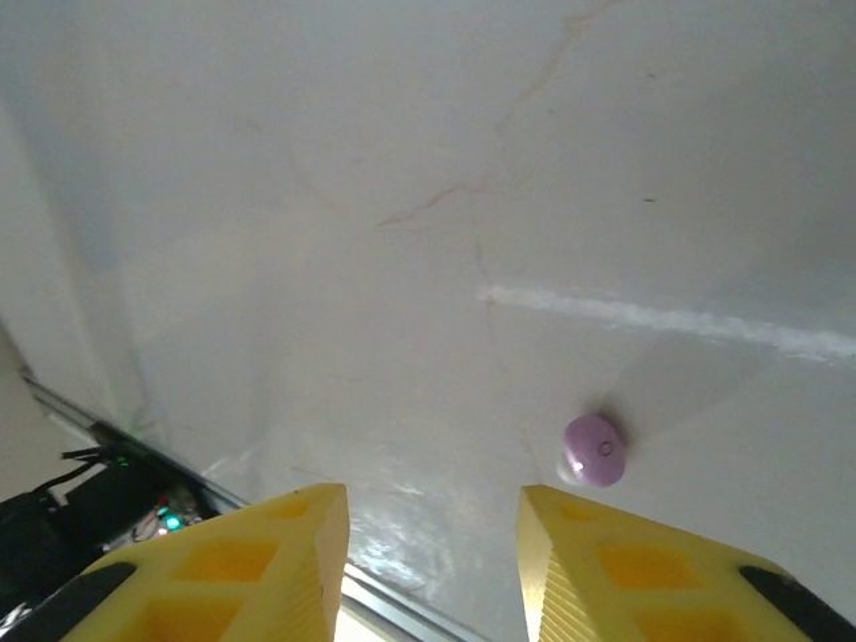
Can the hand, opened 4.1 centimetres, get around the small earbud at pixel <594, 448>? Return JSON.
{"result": true}

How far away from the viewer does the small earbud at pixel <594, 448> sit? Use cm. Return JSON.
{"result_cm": 15.0}

